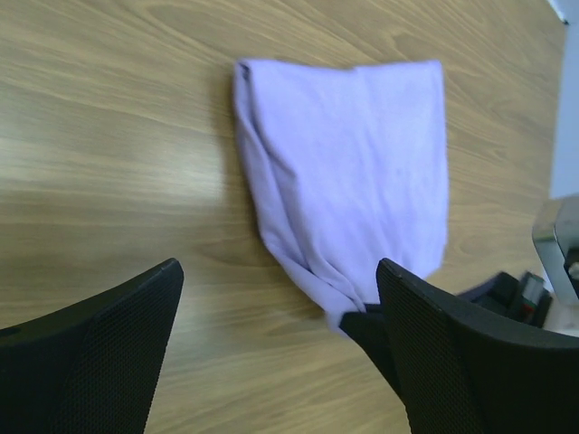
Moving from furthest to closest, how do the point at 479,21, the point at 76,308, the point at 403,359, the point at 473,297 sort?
the point at 479,21 → the point at 473,297 → the point at 403,359 → the point at 76,308

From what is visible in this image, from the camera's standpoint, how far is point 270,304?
282mm

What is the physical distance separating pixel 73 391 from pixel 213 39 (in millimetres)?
226

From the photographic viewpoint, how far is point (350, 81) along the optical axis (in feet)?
0.965

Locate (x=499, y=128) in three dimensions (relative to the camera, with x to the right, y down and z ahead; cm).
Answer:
(31.6, -14.1, 53.3)

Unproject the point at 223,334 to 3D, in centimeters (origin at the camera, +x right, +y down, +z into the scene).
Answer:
(-5.0, 8.3, 25.7)

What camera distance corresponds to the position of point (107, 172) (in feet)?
0.663

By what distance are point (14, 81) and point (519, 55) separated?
26.26 inches

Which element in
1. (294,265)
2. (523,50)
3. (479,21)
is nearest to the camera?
(294,265)

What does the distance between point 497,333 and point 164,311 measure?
4.20 inches

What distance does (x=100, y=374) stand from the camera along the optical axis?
0.287ft

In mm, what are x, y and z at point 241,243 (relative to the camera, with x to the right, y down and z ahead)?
(-37, 16, 261)

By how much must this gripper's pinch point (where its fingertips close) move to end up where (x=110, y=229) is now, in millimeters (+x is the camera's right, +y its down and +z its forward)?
(-99, -14, 56)

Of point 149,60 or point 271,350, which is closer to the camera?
point 149,60

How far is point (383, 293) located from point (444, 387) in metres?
0.057

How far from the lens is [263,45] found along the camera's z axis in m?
0.262

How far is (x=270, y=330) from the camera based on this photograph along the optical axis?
284mm

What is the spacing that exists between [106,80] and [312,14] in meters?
0.177

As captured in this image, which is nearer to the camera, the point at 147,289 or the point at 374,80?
the point at 147,289

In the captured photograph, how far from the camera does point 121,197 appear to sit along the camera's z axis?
208mm

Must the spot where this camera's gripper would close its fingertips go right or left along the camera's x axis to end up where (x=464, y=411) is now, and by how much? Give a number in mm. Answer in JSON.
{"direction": "right", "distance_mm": 43}

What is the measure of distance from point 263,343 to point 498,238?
0.453 metres

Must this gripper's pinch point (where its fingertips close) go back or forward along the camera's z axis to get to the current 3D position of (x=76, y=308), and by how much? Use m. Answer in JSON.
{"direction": "back", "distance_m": 0.057}

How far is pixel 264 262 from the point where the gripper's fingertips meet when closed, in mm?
128

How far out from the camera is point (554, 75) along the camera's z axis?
0.676m

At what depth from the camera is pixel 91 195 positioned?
0.649 ft

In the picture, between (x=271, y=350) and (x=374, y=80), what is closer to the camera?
(x=271, y=350)
